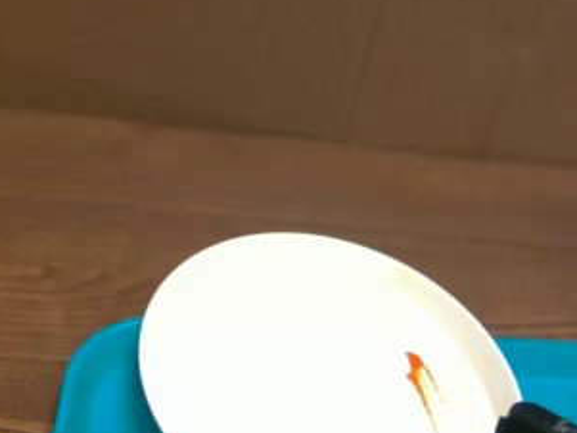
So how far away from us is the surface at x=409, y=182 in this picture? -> Approximately 57.8 centimetres
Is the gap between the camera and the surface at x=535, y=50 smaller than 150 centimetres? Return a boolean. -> True
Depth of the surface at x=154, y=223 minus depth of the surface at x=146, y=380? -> Approximately 17.3 centimetres
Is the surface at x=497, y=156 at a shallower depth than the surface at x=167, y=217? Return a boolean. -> False
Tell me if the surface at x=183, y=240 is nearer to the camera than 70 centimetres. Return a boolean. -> True
